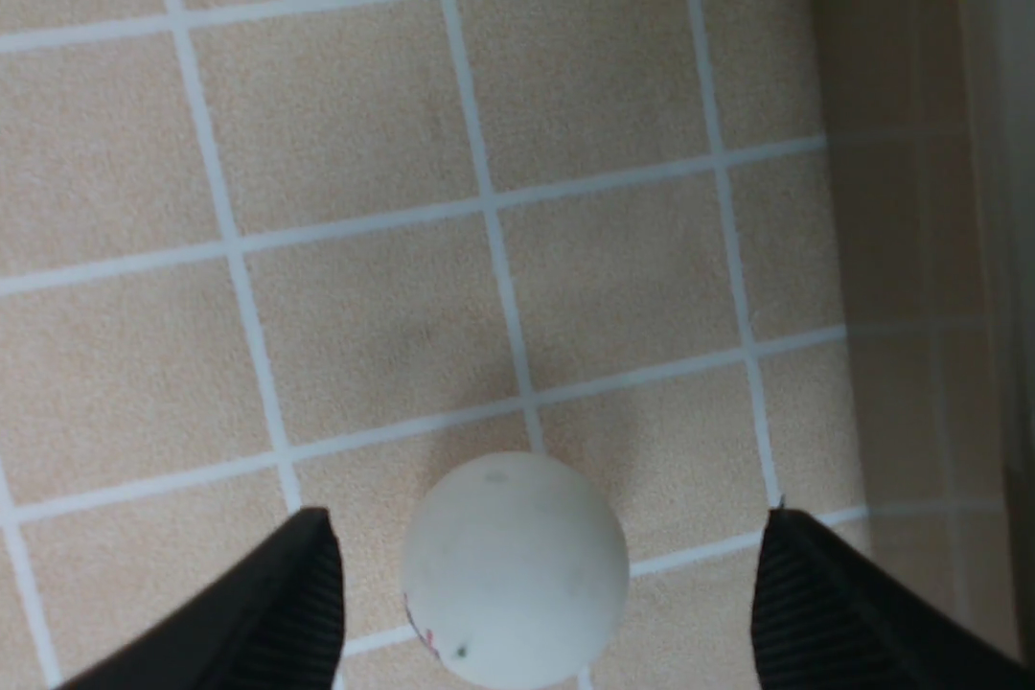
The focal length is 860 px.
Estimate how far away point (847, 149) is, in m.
0.17
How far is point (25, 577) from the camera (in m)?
0.15
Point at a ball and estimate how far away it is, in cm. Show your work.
Location: (515, 549)
Opposite edges: (402, 571), (629, 571)
Span in the image = 629 - 402 = 227 px
Real span ≈ 3.8 cm
Depth = focal length * real span / span in the image = 860 * 3.8 / 227 = 14.4 cm
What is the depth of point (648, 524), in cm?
17.9
